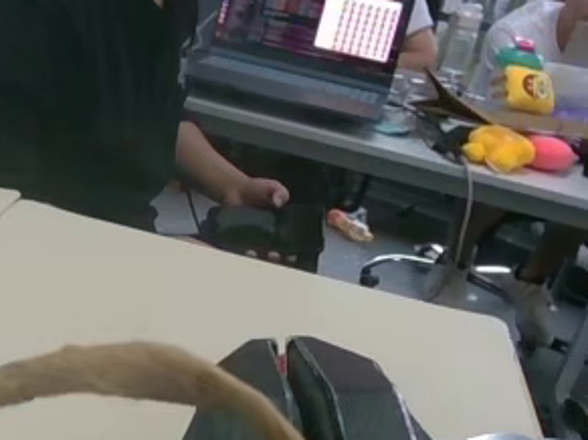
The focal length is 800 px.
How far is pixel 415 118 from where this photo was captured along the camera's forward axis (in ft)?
4.949

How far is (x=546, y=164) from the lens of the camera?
138.7 centimetres

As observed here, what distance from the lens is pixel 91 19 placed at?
93.4 centimetres

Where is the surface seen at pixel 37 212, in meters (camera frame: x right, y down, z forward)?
(-0.252, -0.007, 0.767)

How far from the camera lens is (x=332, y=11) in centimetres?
150.7

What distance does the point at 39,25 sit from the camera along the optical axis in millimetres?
905

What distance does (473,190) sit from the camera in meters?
1.299

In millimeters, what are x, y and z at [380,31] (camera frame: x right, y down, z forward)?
(150, -335, 1503)

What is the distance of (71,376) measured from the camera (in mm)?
67

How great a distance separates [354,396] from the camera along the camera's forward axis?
7.6 centimetres

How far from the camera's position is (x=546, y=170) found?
54.96 inches

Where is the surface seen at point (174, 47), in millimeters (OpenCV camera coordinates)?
(-157, -223, 1056)
